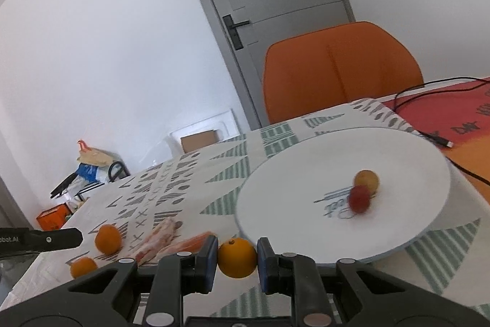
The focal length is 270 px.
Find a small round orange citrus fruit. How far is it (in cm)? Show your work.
Position in the image: (236, 254)
Endpoints: (237, 238), (237, 278)
Span in pixels = 278 − 238 = 40 px
True span ≈ 1.9 cm
Depth = focal length × true span / span in pixels = 270 × 1.9 / 40 = 12.8 cm
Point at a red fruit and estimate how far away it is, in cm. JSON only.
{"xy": [358, 201], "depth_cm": 22.6}
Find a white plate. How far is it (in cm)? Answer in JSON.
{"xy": [282, 206], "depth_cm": 27.6}
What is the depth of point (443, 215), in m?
0.186
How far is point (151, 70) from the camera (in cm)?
164.1
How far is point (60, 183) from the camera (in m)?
2.095
